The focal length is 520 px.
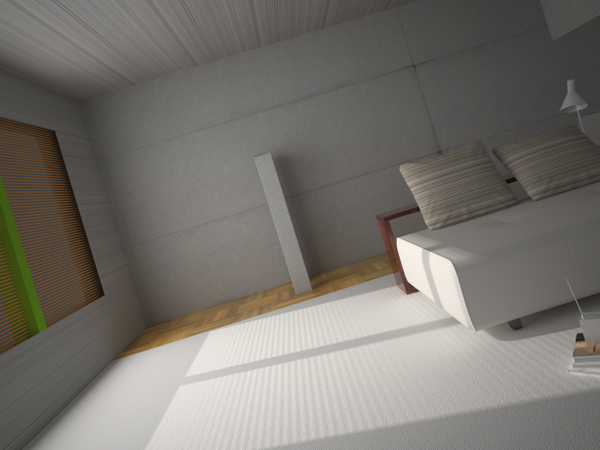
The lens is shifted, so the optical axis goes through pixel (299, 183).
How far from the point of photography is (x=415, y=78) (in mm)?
7026

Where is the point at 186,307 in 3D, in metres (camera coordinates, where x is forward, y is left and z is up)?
(6.92, 1.52, -1.65)

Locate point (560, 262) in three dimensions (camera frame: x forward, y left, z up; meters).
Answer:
(3.01, -1.51, -0.46)

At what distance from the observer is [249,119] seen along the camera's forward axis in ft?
22.9

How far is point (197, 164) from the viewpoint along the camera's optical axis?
22.8 feet

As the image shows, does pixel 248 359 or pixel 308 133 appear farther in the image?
pixel 308 133

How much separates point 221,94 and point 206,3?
206 centimetres

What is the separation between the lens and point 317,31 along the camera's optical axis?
276 inches

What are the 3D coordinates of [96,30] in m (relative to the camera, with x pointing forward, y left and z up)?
(4.84, 1.90, 1.43)

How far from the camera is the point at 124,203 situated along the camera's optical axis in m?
6.91

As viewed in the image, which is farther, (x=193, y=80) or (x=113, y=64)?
(x=193, y=80)

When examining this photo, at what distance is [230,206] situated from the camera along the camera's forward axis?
22.8ft

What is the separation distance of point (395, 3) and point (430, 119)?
5.27 ft

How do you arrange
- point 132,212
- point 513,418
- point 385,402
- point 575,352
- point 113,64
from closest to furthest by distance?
point 513,418, point 575,352, point 385,402, point 113,64, point 132,212

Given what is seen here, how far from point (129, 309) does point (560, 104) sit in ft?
20.6

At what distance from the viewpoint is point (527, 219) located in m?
3.60

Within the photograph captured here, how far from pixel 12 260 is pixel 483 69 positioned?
601cm

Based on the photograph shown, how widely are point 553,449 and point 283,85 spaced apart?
5.69 m

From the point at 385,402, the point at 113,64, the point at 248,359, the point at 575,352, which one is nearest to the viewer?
the point at 575,352

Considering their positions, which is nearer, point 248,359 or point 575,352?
point 575,352

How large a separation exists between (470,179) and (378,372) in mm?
1988

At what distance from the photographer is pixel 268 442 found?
263 cm

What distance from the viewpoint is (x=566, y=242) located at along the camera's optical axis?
301cm
